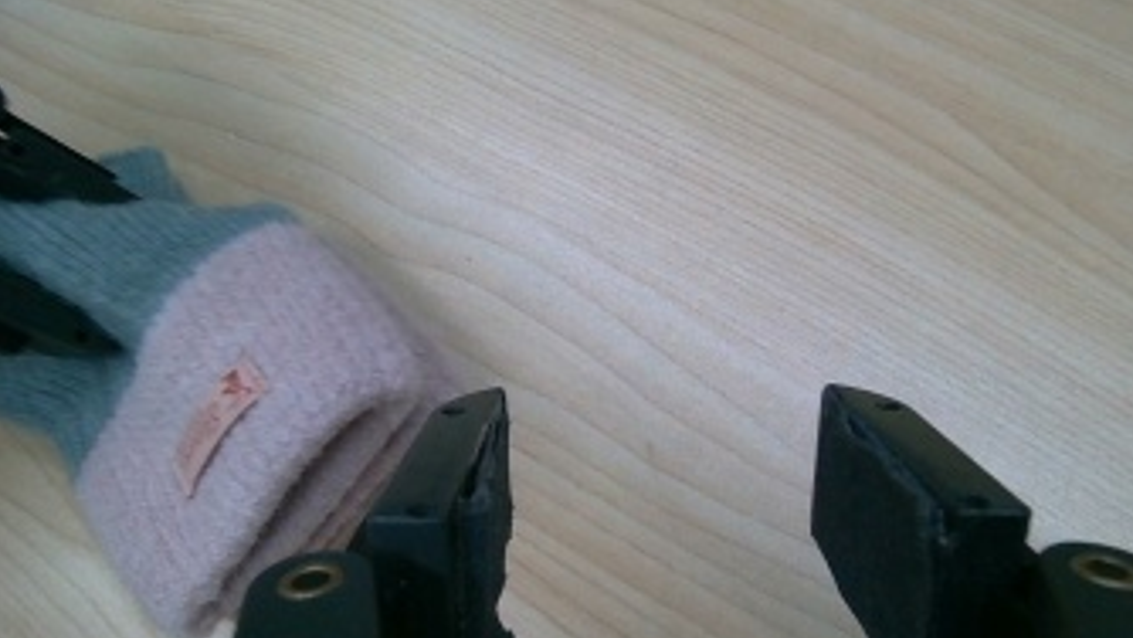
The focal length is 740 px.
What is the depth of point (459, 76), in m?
0.232
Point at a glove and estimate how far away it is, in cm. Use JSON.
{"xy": [232, 432], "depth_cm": 15.3}
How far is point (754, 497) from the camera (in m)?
0.180
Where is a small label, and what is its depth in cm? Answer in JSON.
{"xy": [242, 385], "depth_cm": 15.5}
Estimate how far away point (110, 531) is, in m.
0.163
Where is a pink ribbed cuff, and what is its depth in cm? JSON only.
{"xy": [276, 313], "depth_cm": 16.0}
